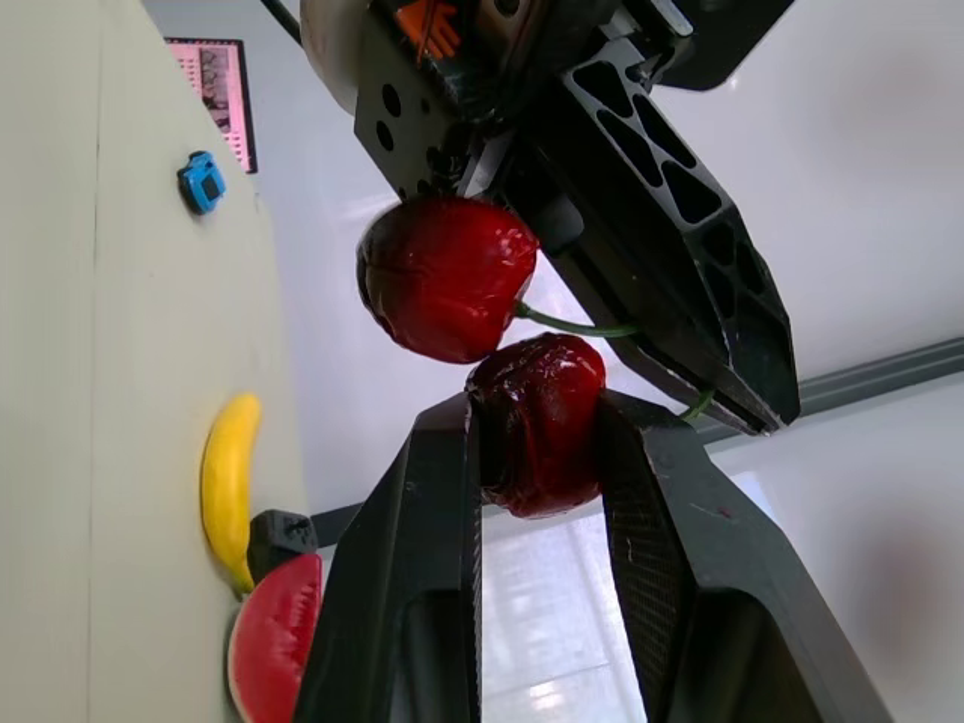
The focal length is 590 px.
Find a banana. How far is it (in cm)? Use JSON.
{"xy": [228, 479], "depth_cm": 43.6}
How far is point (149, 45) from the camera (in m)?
0.564
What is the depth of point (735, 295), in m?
0.094
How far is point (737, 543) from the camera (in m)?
0.061
